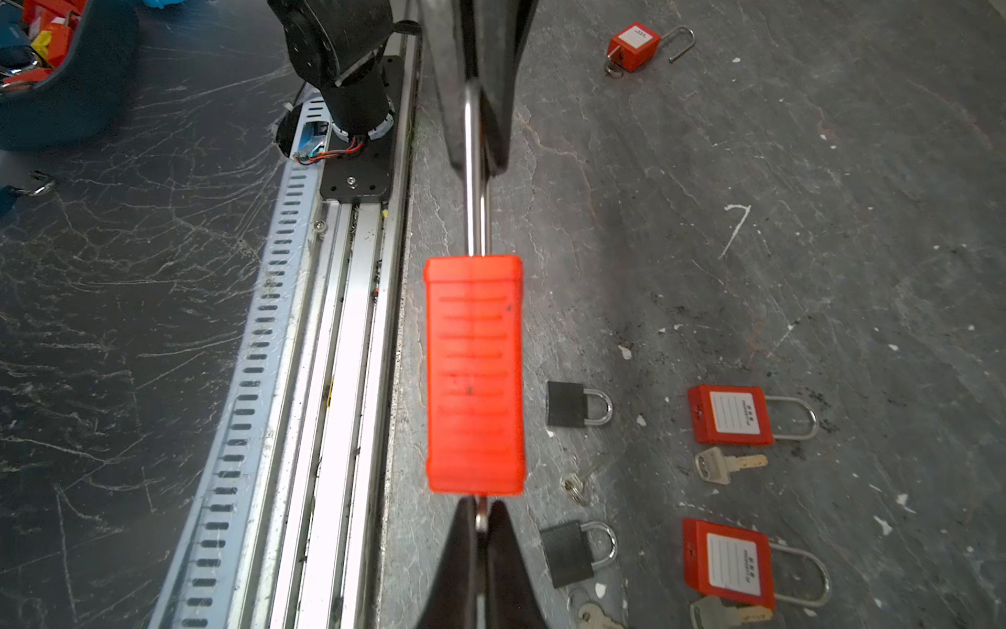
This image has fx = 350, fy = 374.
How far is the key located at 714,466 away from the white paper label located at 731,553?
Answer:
53 millimetres.
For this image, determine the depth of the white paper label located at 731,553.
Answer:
226 millimetres.
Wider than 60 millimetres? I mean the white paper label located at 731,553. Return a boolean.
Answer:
False
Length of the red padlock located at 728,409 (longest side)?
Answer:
100 millimetres.
